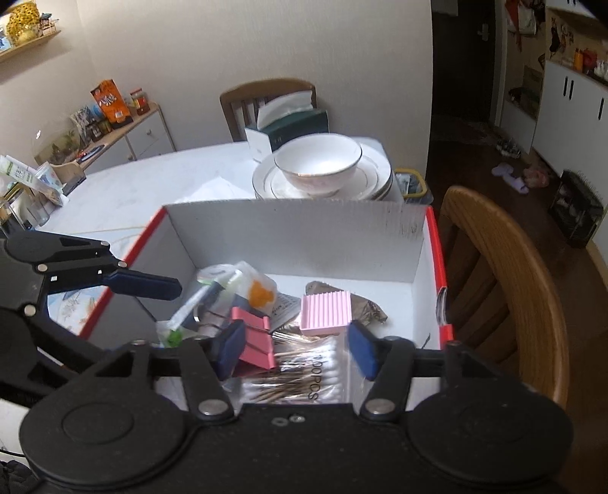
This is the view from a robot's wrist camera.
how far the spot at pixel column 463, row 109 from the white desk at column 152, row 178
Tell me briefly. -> Straight line: 288.4 centimetres.
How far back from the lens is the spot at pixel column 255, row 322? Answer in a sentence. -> Its depth is about 21.6 centimetres.
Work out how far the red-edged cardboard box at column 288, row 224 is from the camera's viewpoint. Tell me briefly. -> Roughly 27.8 centimetres.
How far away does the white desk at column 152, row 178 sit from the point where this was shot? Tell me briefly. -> 60.0 centimetres or so.
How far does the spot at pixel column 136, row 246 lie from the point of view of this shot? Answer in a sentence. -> I'd say 25.2 centimetres.
